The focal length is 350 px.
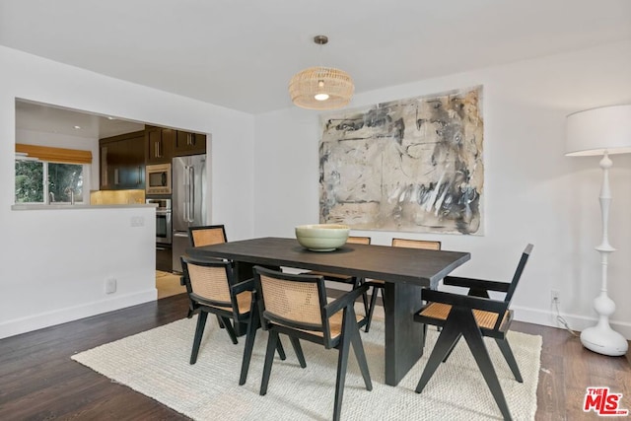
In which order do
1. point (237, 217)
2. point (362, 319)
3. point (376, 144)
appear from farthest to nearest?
point (237, 217) → point (376, 144) → point (362, 319)

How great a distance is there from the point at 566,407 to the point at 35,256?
404 cm

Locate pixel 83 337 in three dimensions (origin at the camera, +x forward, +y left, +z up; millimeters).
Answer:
(2898, 1917, -1050)

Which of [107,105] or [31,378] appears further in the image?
[107,105]

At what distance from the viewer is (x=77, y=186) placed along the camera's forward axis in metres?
6.82

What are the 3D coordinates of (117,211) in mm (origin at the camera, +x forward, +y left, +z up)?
(3711, 2090, -10)

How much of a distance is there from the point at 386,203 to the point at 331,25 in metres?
2.04

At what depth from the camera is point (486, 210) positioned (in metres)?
3.38

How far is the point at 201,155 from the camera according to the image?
4.87 metres

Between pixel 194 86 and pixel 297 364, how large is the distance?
304 cm

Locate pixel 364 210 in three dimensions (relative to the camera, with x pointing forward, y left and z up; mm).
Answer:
(4137, -575, 0)

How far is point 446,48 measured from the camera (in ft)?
9.53

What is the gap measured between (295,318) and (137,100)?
3.15 metres

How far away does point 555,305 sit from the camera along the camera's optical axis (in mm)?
3092

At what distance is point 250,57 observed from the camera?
10.0 feet

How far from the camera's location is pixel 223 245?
2957 millimetres

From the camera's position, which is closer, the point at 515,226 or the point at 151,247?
the point at 515,226

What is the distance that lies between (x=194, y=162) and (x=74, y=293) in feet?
7.36

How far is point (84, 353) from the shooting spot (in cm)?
258

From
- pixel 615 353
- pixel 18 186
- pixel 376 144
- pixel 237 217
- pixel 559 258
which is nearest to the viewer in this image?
pixel 615 353

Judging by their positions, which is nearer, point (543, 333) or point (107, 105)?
point (543, 333)

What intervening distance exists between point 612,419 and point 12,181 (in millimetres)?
4366

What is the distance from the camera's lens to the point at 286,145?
15.8 ft
